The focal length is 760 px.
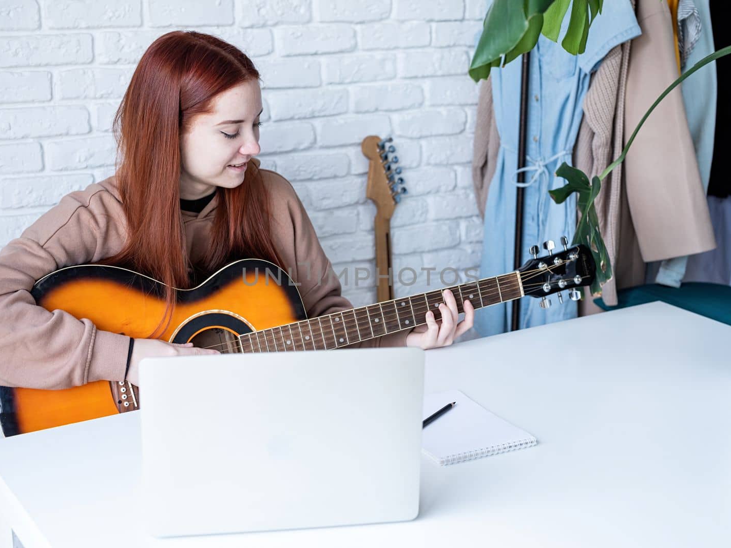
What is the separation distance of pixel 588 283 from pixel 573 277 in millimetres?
33

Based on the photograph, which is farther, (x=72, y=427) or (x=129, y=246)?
(x=129, y=246)

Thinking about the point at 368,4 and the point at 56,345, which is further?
the point at 368,4

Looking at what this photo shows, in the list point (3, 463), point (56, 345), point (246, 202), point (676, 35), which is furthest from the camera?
point (676, 35)

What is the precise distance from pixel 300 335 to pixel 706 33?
1.38 m

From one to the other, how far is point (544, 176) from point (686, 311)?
0.71 metres

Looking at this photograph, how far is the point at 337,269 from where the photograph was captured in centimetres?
223

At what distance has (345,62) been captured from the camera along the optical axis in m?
2.09

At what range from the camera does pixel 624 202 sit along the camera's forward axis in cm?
212

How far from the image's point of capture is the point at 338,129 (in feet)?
6.94

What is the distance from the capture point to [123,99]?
1.58m

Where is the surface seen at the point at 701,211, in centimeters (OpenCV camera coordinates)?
(86, -16, 195)

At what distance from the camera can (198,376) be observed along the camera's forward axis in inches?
31.3

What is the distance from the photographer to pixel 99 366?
54.0 inches

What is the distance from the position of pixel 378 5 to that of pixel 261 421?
5.15 feet

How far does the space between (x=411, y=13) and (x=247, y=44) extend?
494 millimetres

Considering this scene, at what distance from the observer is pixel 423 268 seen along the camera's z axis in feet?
7.74

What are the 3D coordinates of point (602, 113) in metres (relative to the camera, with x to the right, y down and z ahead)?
(0.60, -0.41, 1.95)

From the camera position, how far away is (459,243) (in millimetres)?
2411

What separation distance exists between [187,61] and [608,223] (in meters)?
1.15

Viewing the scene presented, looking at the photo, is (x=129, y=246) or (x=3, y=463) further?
(x=129, y=246)

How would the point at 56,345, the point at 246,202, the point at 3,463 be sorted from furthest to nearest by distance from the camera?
the point at 246,202
the point at 56,345
the point at 3,463

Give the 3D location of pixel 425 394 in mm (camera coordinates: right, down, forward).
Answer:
(95, 191, 1211)
